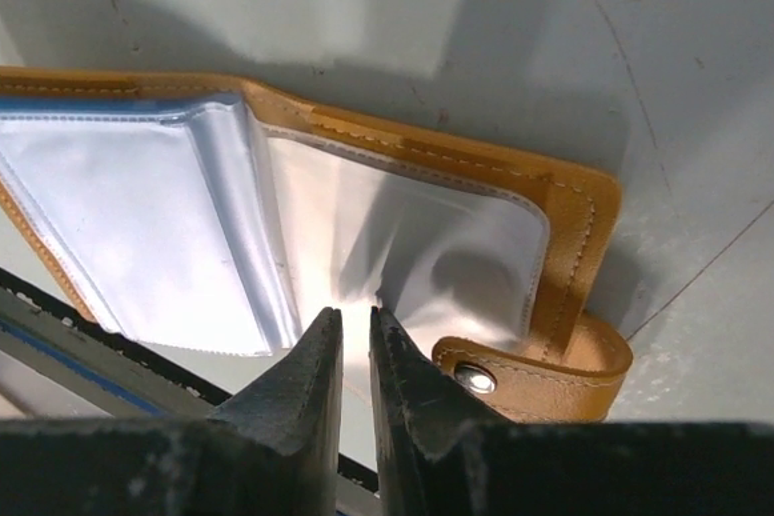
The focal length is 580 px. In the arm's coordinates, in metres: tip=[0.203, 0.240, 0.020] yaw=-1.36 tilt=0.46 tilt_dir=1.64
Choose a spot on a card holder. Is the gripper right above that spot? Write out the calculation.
Card holder: at (558, 362)
Spot straight below the gripper: (370, 292)
Error right in the image ≈ 0.051 m
Error up in the image ≈ 0.003 m
Image right, in the arm's axes = (cos(yaw), sin(yaw)) = (cos(-1.36), sin(-1.36)) = (0.209, -0.978)
Image up, in the arm's axes = (-sin(yaw), cos(yaw)) = (0.978, 0.209)
Move = error right × image right + error up × image up = 0.051 × (0.209, -0.978) + 0.003 × (0.978, 0.209) = (0.014, -0.049) m
New position = tip + move = (0.203, 0.240) + (0.014, -0.049) = (0.217, 0.191) m
Length of the move = √(0.014² + (-0.049)²) = 0.051 m
Lined up (within 0.02 m)? 0.051 ≥ 0.02, so no
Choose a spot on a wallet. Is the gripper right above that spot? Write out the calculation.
Wallet: at (221, 204)
Spot straight below the gripper: (370, 292)
Error right in the image ≈ -0.031 m
Error up in the image ≈ 0.030 m
Image right, in the arm's axes = (cos(yaw), sin(yaw)) = (cos(-1.36), sin(-1.36)) = (0.209, -0.978)
Image up, in the arm's axes = (-sin(yaw), cos(yaw)) = (0.978, 0.209)
Move = error right × image right + error up × image up = -0.031 × (0.209, -0.978) + 0.030 × (0.978, 0.209) = (0.023, 0.037) m
New position = tip + move = (0.203, 0.240) + (0.023, 0.037) = (0.226, 0.277) m
Length of the move = √(0.023² + 0.037²) = 0.044 m
Lined up (within 0.02 m)? 0.044 ≥ 0.02, so no
